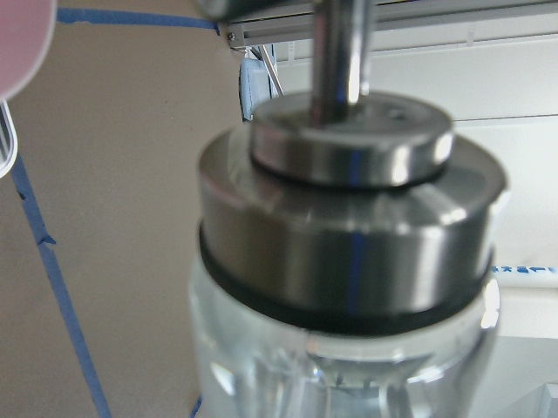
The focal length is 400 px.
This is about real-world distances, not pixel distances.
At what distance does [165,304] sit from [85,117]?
7.45 inches

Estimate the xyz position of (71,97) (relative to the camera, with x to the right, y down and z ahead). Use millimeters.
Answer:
(-141, -75, 271)

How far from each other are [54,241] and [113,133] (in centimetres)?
10.1

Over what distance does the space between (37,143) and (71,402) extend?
0.17m

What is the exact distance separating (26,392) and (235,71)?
1.517ft

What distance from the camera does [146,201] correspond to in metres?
0.36

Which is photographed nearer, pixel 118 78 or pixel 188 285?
pixel 118 78

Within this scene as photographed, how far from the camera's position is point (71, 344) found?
0.27 m

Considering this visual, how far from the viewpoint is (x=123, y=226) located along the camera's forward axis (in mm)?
325

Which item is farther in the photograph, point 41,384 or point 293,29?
point 293,29

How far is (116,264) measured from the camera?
0.32 m

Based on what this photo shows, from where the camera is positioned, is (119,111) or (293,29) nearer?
(119,111)

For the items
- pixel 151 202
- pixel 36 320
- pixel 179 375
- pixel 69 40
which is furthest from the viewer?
pixel 179 375

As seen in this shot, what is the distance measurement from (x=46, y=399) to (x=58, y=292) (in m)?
0.07

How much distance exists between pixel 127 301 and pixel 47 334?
3.26 inches

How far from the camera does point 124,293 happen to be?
0.33m

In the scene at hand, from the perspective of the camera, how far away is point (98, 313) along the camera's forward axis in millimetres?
296

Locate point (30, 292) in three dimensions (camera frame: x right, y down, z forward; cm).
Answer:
(-14.7, 5.0, 23.8)

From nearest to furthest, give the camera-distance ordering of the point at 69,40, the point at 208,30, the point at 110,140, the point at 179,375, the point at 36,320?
the point at 36,320 < the point at 69,40 < the point at 110,140 < the point at 179,375 < the point at 208,30

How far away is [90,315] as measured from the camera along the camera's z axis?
287 mm

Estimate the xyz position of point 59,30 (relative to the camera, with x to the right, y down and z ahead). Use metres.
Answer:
(-0.144, -0.116, 0.262)

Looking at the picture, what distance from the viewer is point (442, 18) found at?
1.565 feet

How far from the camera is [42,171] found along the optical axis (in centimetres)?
24.7
